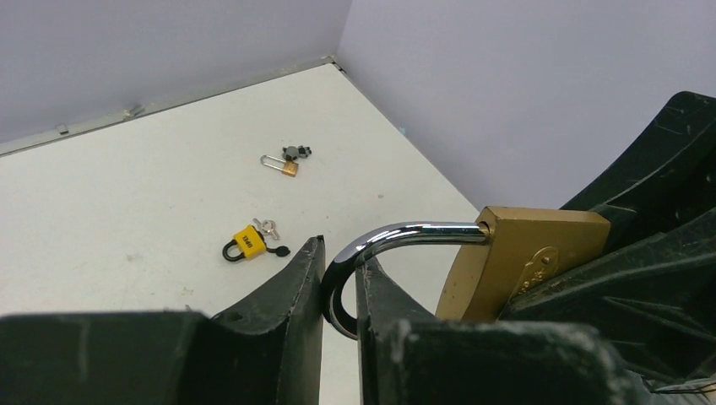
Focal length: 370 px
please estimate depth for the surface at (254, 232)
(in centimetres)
Close to 59.7 centimetres.
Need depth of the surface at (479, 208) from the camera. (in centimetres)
87.4 centimetres or so.
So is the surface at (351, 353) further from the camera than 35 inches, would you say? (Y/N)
N.
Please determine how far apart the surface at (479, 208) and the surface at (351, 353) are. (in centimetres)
Straight line: 48.3 centimetres.
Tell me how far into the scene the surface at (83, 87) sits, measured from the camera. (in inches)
Around 24.1 inches.
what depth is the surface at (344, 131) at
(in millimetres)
Looks like 830 millimetres.
